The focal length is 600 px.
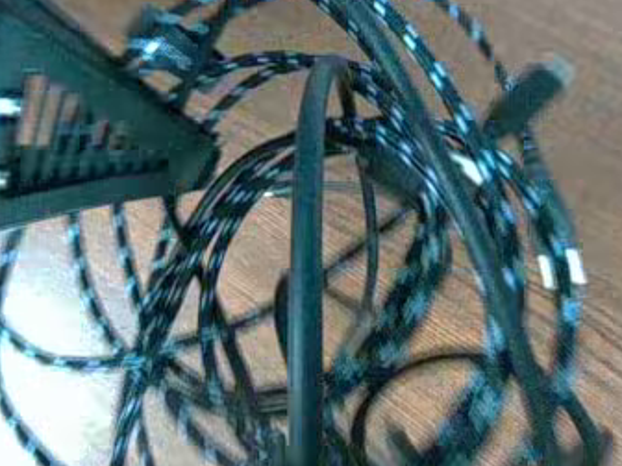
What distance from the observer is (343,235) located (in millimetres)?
341

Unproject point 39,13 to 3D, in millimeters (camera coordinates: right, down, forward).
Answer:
(-68, -55, 150)

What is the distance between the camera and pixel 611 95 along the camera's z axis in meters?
0.335

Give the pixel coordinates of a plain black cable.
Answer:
[302, 283]

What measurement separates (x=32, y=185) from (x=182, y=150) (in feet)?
0.140

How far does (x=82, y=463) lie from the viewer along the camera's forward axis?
0.335 m

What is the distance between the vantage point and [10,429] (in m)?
0.347

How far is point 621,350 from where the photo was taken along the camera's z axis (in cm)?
30.0

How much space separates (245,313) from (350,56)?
168 mm

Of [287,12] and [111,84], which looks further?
[287,12]

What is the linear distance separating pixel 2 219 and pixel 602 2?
0.342m

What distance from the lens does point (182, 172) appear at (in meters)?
0.185

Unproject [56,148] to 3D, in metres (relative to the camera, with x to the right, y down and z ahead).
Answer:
(-0.070, -0.023, 0.165)

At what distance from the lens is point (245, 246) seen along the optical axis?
0.350 meters

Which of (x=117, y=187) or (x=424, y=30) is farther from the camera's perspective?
(x=424, y=30)

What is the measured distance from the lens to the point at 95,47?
0.540 feet

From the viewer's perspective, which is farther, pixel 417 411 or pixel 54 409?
pixel 54 409

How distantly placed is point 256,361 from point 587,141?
0.721ft
